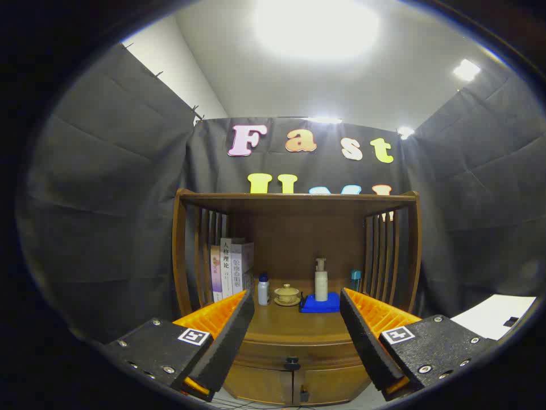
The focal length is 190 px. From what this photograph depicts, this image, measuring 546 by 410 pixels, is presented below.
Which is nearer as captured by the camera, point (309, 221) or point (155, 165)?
point (309, 221)

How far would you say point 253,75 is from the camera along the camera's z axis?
2112 mm

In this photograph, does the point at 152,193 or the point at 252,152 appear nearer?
the point at 152,193

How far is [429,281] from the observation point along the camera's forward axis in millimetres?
754

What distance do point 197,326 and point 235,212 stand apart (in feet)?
1.895

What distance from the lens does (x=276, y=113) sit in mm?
2958

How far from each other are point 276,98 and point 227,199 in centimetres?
297.0

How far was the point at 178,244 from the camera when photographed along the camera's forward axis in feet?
1.231

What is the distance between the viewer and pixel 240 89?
2.429 m

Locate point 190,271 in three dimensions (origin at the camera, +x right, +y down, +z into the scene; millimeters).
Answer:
(-458, 405, 884)

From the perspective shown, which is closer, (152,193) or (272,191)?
(152,193)

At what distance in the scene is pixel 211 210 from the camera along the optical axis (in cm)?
57.4

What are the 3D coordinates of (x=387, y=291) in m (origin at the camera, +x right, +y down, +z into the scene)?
(0.315, 0.278, 0.396)

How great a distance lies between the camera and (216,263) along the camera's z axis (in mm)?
515

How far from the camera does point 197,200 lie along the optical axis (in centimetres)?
41.4

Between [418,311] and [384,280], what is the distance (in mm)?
931

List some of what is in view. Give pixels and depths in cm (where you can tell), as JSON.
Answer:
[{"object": "small white bottle", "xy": [263, 291], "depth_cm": 52.7}, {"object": "small dark knob", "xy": [292, 361]}, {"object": "tall pale bottle", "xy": [321, 279], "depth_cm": 54.7}, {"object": "blue cloth", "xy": [321, 305], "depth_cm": 48.3}, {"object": "saucer", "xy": [284, 304], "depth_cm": 51.3}]

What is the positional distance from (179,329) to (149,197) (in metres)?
1.050
